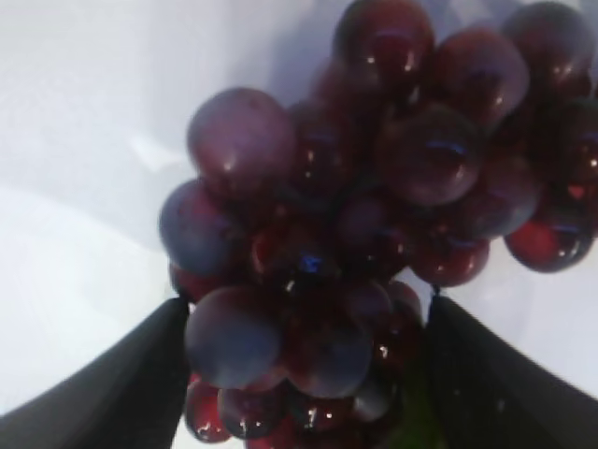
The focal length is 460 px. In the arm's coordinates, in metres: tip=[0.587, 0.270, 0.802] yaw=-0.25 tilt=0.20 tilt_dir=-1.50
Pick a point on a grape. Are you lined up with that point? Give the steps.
Grape: at (239, 136)
Where the gripper would land: (308, 329)
Error right in the picture ≈ -0.013 m
Error up in the picture ≈ 0.064 m
Picture right, in the arm's axes = (cos(yaw), sin(yaw)) = (cos(-0.25), sin(-0.25)) = (0.969, -0.247)
Picture up, in the arm's axes = (-sin(yaw), cos(yaw)) = (0.247, 0.969)
Move = error right * picture right + error up * picture up = -0.013 * (0.969, -0.247) + 0.064 * (0.247, 0.969) = (0.003, 0.065) m
Target = tip + move = (0.587, 0.270) + (0.003, 0.065) = (0.590, 0.335) m
Distance to move = sqrt(0.003^2 + 0.065^2) = 0.065 m
Lined up (within 0.02 m)? 0.065 >= 0.02, so no
